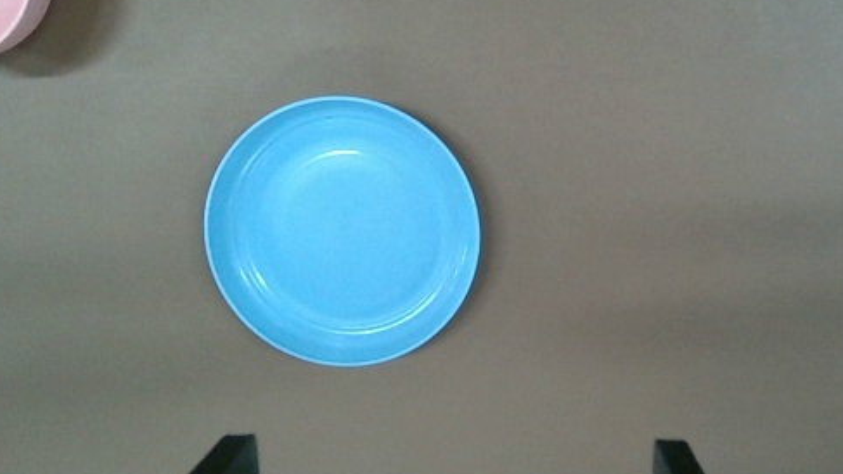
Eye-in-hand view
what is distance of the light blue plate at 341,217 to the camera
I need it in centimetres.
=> 50.5 centimetres
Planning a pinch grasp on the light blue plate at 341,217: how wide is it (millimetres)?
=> 201 millimetres
